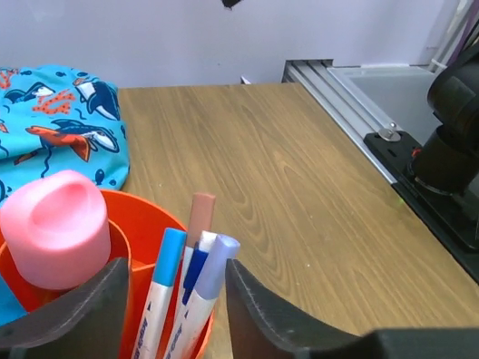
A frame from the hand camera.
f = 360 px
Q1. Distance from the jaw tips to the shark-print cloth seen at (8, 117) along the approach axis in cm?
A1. 22.7 centimetres

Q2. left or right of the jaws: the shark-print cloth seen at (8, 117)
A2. Left

